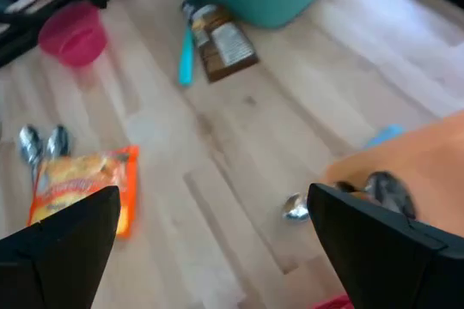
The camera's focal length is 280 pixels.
In the pointing direction, the distance still to close between the jaws and the teal bin located at <267, 13> is 33 centimetres.
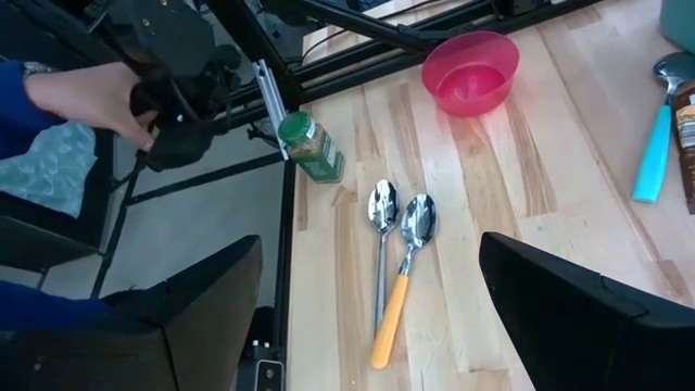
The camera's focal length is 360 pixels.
In the pointing direction, the distance still to close between the jaws and the thin metal utensil located at <418, 222> is 26 centimetres.
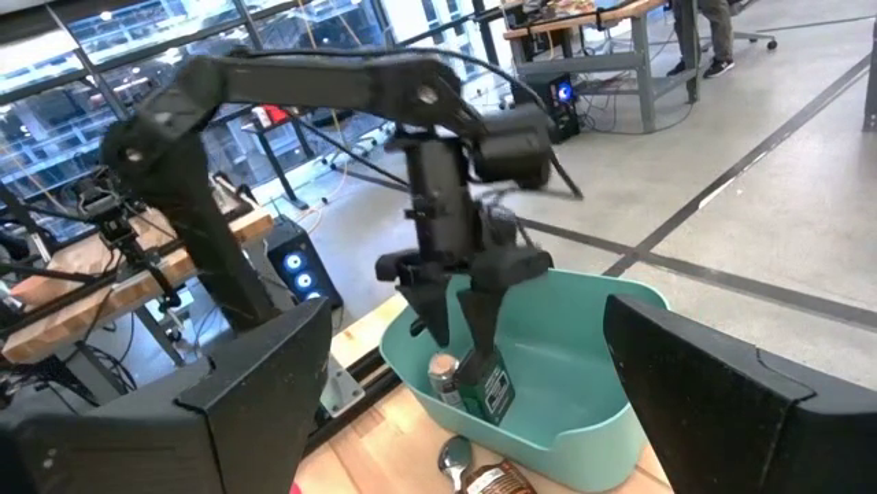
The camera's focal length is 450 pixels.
In the pointing direction, the distance still to close between the jaws and the metal spoon located at <455, 457> is 26 centimetres.
